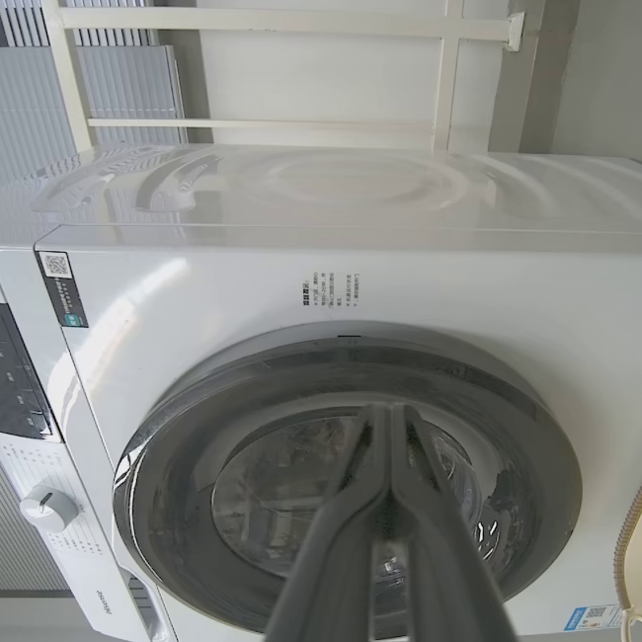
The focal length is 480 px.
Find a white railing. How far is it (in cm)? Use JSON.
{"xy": [447, 26], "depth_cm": 99.2}
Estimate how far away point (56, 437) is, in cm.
44.8
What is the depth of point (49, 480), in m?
0.480
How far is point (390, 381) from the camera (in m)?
0.369
